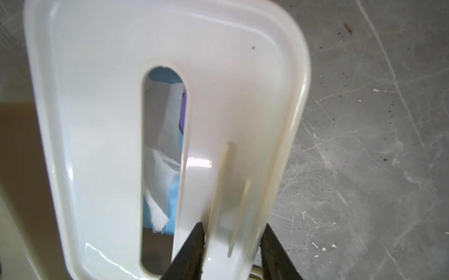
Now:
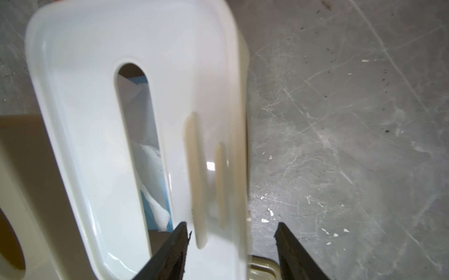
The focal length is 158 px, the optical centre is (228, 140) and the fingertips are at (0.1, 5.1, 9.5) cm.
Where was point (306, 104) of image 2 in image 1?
[314, 124]
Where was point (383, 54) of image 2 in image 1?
[394, 87]
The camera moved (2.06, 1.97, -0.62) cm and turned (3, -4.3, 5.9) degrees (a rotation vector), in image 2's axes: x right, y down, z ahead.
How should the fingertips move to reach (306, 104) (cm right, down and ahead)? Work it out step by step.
Same point in image 1: (314, 124)
Lens distortion: small
With the camera's turn undone = (314, 124) rotated by (-3, 4.3, -5.9) degrees = (328, 122)
Shift in x = 328 − 306 = 22 px
Pixels from centre = 328 − 228 = 100 px
Depth = (focal length × move right − pixels from centre × move ahead) / shift = (158 × 2.06 − 100 × (-0.62)) / 22 = (325.48 − (-62)) / 22 = 387.48 / 22 = 17.6 cm
Right of the camera ≈ 8.6 cm
Down from the camera ≈ -3.7 cm
From the fingertips = (right, down, depth) − fingertips = (8.6, -3.7, 17.6) − (0.1, 5.1, 9.5) = (8.5, -8.8, 8.1) cm
Would closing now pinch that exact spot? no
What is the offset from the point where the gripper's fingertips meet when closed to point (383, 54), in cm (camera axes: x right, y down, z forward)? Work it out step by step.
Same point in image 1: (394, 87)
Lens distortion: small
With the camera's turn undone = (394, 87) rotated by (-3, 4.3, -5.9) degrees = (411, 74)
Shift in x = 411 − 383 = 28 px
Pixels from centre = 411 − 228 = 183 px
Depth = (focal length × move right − pixels from centre × move ahead) / shift = (158 × 2.06 − 183 × (-0.62)) / 28 = (325.48 − (-113.46)) / 28 = 438.94 / 28 = 15.7 cm
Right of the camera ≈ 15.4 cm
Down from the camera ≈ -8.0 cm
From the fingertips = (right, down, depth) − fingertips = (15.4, -8.0, 15.7) − (0.1, 5.1, 9.5) = (15.3, -13.1, 6.2) cm
Would closing now pinch that exact spot? no
